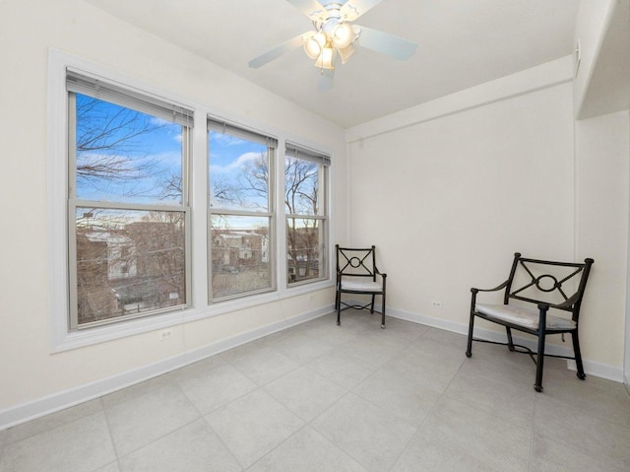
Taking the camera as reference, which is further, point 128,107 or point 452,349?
point 452,349

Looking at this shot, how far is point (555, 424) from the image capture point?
1552 mm

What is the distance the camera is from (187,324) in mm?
2262

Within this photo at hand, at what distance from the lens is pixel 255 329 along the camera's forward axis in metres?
2.76

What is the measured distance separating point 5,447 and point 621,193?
14.5ft

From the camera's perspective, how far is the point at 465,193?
2.90 metres

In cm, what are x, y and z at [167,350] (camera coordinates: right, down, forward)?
(-126, 97, 215)

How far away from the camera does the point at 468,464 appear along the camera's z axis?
1279 mm

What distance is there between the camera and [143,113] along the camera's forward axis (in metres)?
2.12

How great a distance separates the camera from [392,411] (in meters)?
1.66

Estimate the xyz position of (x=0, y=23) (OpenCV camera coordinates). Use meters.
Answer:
(-1.86, -1.26, 1.49)

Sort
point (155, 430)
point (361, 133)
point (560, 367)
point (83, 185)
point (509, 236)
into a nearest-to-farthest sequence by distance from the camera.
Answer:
point (155, 430) < point (83, 185) < point (560, 367) < point (509, 236) < point (361, 133)

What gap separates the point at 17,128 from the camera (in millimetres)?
1546

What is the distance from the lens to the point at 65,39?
1691mm

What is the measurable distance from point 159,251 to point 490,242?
10.8ft

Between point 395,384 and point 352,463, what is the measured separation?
79cm

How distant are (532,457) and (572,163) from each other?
2.39 metres

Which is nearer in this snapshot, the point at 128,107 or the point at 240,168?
the point at 128,107

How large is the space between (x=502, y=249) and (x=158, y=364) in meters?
3.45

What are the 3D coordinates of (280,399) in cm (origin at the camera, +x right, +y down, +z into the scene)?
(-25, 115, 178)

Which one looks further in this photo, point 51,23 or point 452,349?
point 452,349

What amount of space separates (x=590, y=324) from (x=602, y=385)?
458 mm

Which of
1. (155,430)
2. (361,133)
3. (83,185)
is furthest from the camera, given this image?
(361,133)
